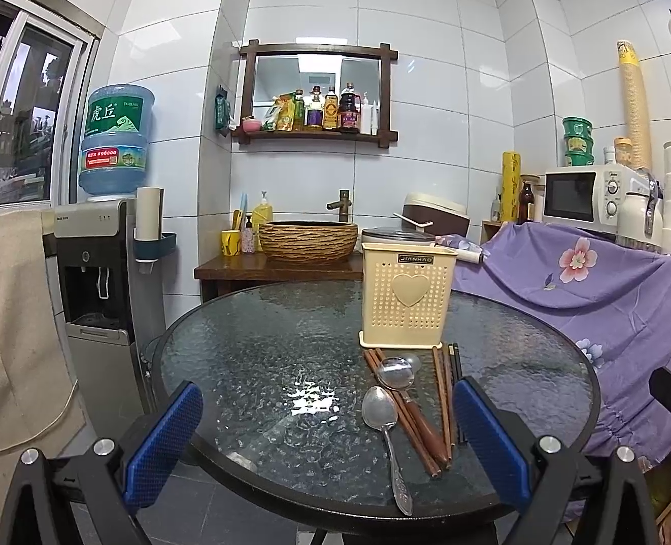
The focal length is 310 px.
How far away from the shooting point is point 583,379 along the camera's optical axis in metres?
0.356

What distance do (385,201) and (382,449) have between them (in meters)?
1.357

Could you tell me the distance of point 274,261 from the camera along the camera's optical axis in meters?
1.185

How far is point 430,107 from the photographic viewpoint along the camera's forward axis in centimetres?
140.4

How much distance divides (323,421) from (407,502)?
0.443 ft

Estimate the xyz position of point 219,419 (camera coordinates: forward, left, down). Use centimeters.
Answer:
(28.7, 12.3, 15.5)

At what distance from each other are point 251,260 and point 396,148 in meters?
0.884

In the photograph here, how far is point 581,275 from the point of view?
0.765 metres

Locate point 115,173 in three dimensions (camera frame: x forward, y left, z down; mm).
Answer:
(804, 720, -340)

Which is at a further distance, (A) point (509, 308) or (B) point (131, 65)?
(B) point (131, 65)

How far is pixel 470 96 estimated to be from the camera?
54.86 inches

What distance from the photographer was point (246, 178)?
56.50 inches

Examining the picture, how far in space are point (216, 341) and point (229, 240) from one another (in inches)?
35.36

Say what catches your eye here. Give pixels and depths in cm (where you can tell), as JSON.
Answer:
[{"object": "cream perforated utensil holder", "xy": [406, 300], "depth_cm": 46.3}, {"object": "round glass table", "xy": [248, 355]}, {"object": "basket basin", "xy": [309, 239], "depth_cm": 107.0}, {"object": "water dispenser", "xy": [101, 274]}]

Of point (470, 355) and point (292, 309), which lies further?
point (292, 309)

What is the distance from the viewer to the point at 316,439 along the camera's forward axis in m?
0.273

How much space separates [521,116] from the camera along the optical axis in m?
1.334

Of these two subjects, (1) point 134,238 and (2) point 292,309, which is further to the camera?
(1) point 134,238
